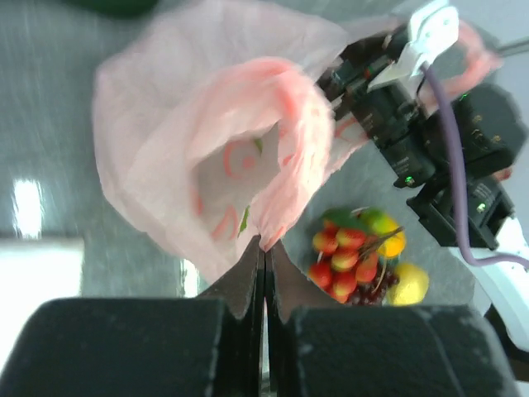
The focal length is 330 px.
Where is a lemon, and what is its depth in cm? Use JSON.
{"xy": [410, 289], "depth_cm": 56.7}
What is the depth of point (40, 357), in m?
0.03
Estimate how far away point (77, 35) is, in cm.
34.4
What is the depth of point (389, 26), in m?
0.25
